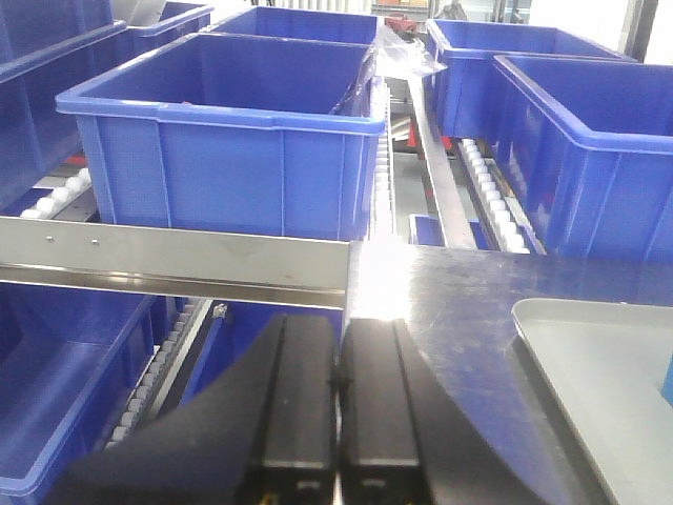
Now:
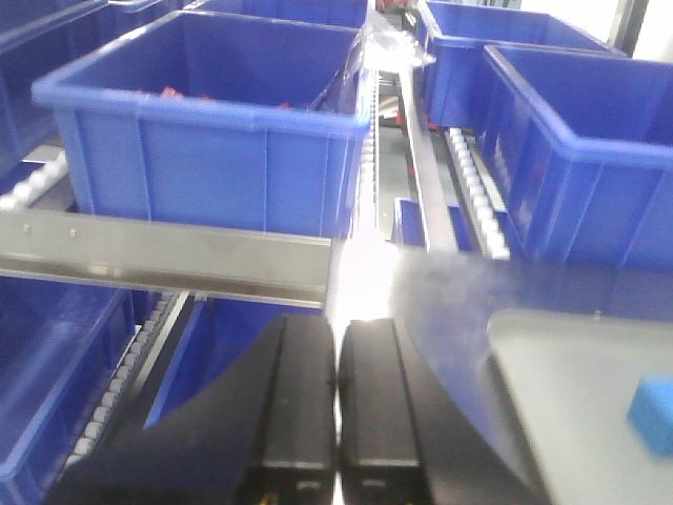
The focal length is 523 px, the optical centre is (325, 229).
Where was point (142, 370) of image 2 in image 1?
[161, 390]
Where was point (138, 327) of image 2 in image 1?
[156, 347]
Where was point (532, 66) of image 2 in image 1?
[543, 72]
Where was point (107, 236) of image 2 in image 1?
[128, 243]
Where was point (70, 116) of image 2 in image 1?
[92, 123]
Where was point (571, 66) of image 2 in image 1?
[582, 71]
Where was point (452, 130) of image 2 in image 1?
[466, 143]
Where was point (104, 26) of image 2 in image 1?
[123, 51]
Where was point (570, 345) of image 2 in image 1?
[597, 332]
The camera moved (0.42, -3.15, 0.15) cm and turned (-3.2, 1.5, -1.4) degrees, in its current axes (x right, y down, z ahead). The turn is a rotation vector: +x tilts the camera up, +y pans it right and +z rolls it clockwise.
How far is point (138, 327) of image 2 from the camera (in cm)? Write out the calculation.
Match in image 1: (156, 347)
Lens distortion: small
With the camera's turn undone = (156, 347) rotated by (3.2, -1.5, 1.4) degrees = (140, 313)
Shift in y = 313 - 327 = -14 px
Pixels from centre = 313 - 229 = 84 px
Depth = (focal length * move down - pixels from centre * move ahead) / shift = (523 * (-3.15) - 84 * 0.15) / (-14) = (-1647.45 - 12.6) / (-14) = -1660.05 / (-14) = 118.6 cm
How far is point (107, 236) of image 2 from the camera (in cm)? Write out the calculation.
Match in image 1: (128, 243)
Lens distortion: small
With the camera's turn undone = (128, 243) rotated by (3.2, -1.5, 1.4) degrees = (112, 209)
Shift in y = 209 - 236 = -27 px
Pixels from centre = 209 - 229 = -20 px
Depth = (focal length * move down - pixels from centre * move ahead) / shift = (523 * (-3.15) - (-20) * 0.15) / (-27) = (-1647.45 - (-3)) / (-27) = -1644.45 / (-27) = 60.9 cm
